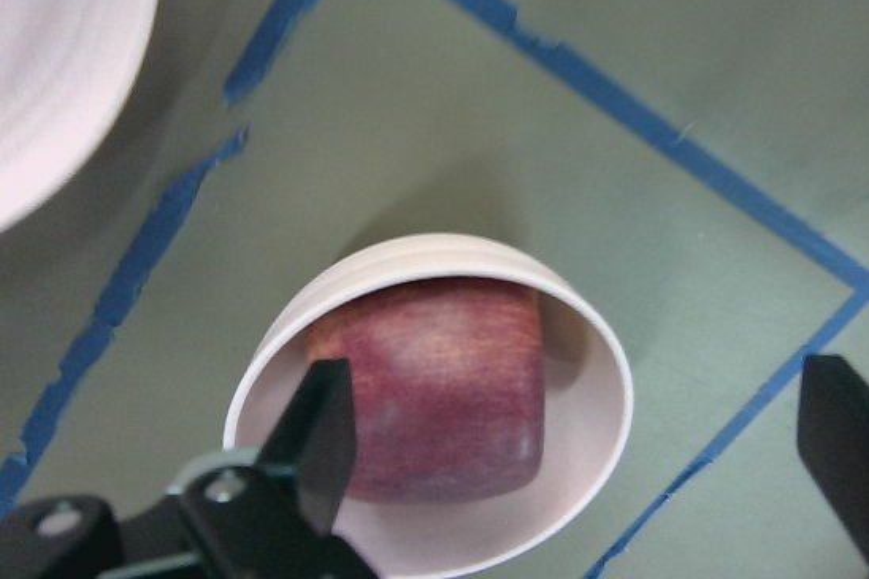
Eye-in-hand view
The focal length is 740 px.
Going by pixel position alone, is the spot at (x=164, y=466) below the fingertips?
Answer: Yes.
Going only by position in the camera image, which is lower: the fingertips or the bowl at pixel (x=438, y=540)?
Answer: The bowl at pixel (x=438, y=540).
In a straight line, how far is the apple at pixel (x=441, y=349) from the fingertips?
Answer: Around 4.4 centimeters.
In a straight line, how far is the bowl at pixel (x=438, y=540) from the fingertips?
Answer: Around 12.8 centimeters.
